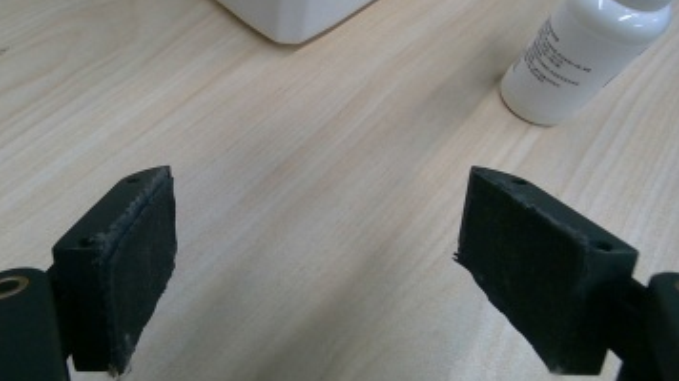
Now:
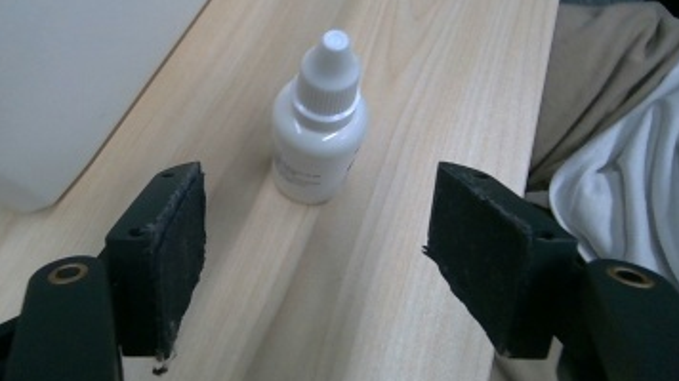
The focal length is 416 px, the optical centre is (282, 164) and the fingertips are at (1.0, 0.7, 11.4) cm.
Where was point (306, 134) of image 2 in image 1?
[606, 9]
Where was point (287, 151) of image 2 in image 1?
[571, 31]
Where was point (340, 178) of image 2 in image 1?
[595, 89]
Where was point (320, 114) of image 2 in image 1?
out of view
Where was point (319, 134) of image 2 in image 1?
[624, 10]
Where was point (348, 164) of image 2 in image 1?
[618, 70]
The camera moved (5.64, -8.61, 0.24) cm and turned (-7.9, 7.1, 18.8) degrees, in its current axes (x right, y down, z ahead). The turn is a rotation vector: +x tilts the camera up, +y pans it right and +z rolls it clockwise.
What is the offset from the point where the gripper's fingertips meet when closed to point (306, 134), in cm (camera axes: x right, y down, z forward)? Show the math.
Match in image 1: (606, 9)
Lens distortion: small
With the camera's turn undone = (606, 9) rotated by (7.9, -7.1, -18.8) degrees = (478, -135)
Parallax in y = -135 - 134 = -269 px
Pixels from centre = -135 - 164 = -299 px
Depth = (focal length * move down - pixels from centre * move ahead) / parallax = (416 * (-8.61) - (-299) * 0.24) / (-269) = (-3581.76 - (-71.76)) / (-269) = -3510 / (-269) = 13.0 cm
Right of the camera = (x - centre x) * depth / focal length = (306 - 282) * 13.0 / 416 = 0.8 cm
Down from the camera = (y - centre y) * depth / focal length = (134 - 164) * 13.0 / 416 = -0.9 cm
From the fingertips = (right, down, depth) - fingertips = (0.8, -0.9, 13.0) - (1.0, 0.7, 11.4) = (-0.2, -1.6, 1.6) cm
Between the fingers? no
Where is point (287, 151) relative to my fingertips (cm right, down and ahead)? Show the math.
Match in image 1: (571, 31)
Lens distortion: small
With the camera's turn undone = (571, 31) rotated by (7.9, -7.1, -18.8) degrees = (452, -103)
Parallax in y = -103 - 151 = -254 px
Pixels from centre = -103 - 164 = -267 px
Depth = (focal length * move down - pixels from centre * move ahead) / parallax = (416 * (-8.61) - (-267) * 0.24) / (-254) = (-3581.76 - (-64.08)) / (-254) = -3517.68 / (-254) = 13.8 cm
Right of the camera = (x - centre x) * depth / focal length = (287 - 282) * 13.8 / 416 = 0.2 cm
Down from the camera = (y - centre y) * depth / focal length = (151 - 164) * 13.8 / 416 = -0.4 cm
From the fingertips = (right, down, depth) - fingertips = (0.2, -0.4, 13.8) - (1.0, 0.7, 11.4) = (-0.8, -1.1, 2.4) cm
Between the fingers? no
